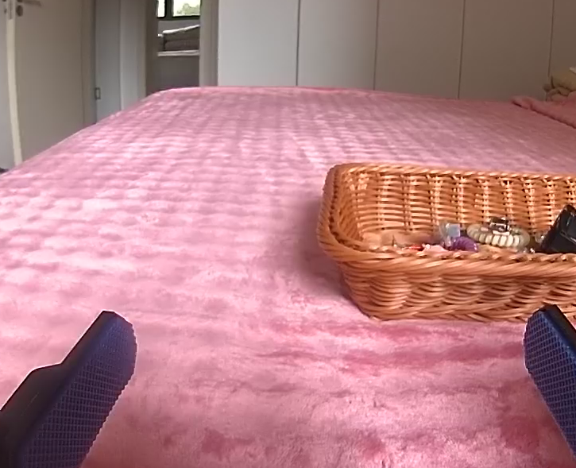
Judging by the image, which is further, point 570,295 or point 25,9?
point 25,9

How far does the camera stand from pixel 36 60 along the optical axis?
6.991ft

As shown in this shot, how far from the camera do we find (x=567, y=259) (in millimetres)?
261

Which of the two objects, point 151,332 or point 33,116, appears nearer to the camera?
point 151,332

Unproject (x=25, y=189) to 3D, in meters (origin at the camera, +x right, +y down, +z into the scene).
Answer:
(-0.316, -0.045, 0.527)

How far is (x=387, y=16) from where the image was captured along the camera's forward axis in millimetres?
2007

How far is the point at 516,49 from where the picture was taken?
80.49 inches

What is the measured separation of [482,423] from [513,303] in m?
0.102

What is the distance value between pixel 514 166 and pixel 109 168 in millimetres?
577

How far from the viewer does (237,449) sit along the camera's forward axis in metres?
0.208

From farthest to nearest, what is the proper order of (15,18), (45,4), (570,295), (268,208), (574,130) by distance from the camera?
(45,4) → (15,18) → (574,130) → (268,208) → (570,295)

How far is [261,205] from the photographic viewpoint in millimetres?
496

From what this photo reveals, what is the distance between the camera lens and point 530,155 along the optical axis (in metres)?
0.741

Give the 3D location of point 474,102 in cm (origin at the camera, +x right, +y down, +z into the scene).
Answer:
(55.9, -39.0, 135.3)

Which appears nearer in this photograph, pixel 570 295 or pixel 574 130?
pixel 570 295

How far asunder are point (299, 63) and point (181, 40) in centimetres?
295.1

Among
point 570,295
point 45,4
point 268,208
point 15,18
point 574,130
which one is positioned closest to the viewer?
point 570,295

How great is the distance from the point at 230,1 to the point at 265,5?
16.2cm

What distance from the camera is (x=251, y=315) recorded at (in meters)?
0.314

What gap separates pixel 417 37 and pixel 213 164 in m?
1.758

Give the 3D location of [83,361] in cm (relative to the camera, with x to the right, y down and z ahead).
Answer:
(-4.2, 2.6, 9.1)

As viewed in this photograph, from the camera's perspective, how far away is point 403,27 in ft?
6.647

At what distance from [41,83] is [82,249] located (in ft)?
7.478
